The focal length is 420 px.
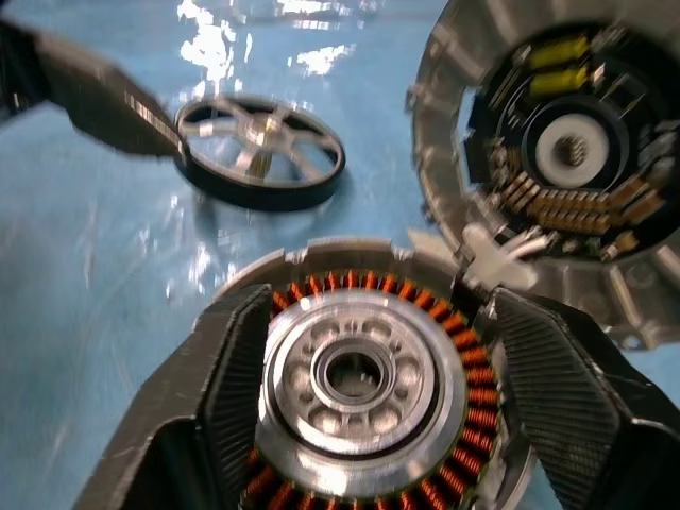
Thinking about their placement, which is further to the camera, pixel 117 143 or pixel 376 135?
pixel 376 135

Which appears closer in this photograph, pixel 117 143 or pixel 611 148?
pixel 611 148

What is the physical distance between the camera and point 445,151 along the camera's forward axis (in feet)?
0.389

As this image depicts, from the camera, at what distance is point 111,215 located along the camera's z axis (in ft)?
0.686

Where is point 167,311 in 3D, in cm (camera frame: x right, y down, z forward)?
(-6.7, 2.2, 16.7)

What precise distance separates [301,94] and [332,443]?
0.258 m

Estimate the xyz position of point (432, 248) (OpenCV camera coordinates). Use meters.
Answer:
(0.043, -0.004, 0.185)

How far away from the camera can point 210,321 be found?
0.267 feet

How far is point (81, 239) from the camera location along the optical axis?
19.9 cm

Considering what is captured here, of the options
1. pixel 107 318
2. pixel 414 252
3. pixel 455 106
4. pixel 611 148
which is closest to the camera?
pixel 611 148

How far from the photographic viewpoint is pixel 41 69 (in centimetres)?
12.2

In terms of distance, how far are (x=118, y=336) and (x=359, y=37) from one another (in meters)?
0.333

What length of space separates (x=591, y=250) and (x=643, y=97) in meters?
0.034

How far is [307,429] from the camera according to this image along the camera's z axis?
104 millimetres

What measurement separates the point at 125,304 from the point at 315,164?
0.119m

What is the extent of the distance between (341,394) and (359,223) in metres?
0.105

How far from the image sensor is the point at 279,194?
18.4 cm

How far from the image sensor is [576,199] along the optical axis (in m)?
0.097

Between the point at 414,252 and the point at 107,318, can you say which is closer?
the point at 414,252

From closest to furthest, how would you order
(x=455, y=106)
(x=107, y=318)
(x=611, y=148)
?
(x=611, y=148), (x=455, y=106), (x=107, y=318)

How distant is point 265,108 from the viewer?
233mm

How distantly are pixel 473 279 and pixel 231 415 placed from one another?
82mm

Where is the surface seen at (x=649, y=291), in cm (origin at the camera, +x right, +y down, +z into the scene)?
(6.7, 0.7, 8.8)
